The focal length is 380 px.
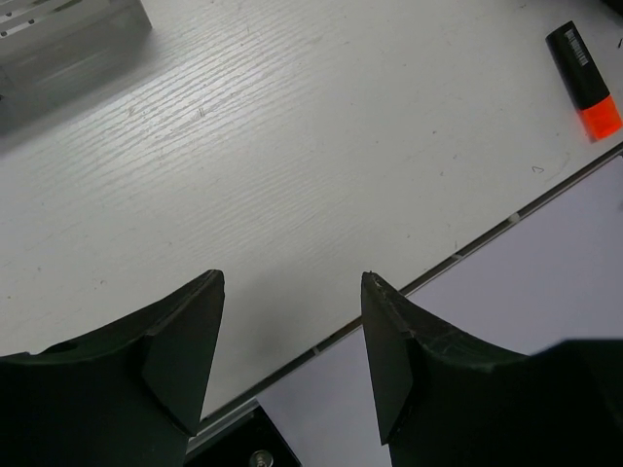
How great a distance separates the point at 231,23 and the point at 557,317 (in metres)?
0.388

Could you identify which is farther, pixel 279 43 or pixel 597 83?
pixel 597 83

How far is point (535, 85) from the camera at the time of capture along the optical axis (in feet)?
1.092

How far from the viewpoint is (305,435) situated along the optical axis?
0.322 metres

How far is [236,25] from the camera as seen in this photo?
0.904ft

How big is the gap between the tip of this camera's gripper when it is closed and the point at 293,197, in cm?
15.7

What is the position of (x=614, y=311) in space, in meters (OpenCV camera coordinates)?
(0.313, 0.075, 0.381)

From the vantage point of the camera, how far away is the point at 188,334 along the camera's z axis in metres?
0.107

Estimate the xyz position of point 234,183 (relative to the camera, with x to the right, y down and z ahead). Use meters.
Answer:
(-0.053, -0.041, 0.288)

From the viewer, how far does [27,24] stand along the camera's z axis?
0.694ft

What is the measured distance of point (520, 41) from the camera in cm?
32.5

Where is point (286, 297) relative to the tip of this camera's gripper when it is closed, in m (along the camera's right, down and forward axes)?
(-0.009, 0.031, 0.158)

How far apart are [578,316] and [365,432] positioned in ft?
0.781

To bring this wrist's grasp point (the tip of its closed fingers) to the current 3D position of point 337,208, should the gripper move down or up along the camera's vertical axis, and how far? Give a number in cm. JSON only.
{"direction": "up", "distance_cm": 4.0}

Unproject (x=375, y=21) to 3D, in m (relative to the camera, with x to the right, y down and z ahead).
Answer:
(0.056, -0.169, 0.297)

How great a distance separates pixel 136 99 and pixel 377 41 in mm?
187

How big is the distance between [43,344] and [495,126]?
1.310ft

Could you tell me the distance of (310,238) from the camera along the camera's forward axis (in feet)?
1.003

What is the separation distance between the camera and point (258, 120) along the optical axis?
0.287 meters

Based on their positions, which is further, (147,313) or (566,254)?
(566,254)

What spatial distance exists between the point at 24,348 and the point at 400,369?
294mm

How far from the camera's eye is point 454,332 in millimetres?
88

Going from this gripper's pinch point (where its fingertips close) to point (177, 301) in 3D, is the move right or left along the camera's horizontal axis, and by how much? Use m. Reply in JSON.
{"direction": "left", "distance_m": 0.031}

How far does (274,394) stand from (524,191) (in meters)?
0.283

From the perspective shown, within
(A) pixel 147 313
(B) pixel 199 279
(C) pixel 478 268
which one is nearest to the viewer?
(A) pixel 147 313

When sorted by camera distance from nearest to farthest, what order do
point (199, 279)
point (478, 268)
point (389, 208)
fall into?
point (199, 279) < point (389, 208) < point (478, 268)

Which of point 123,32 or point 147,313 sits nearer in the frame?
point 147,313
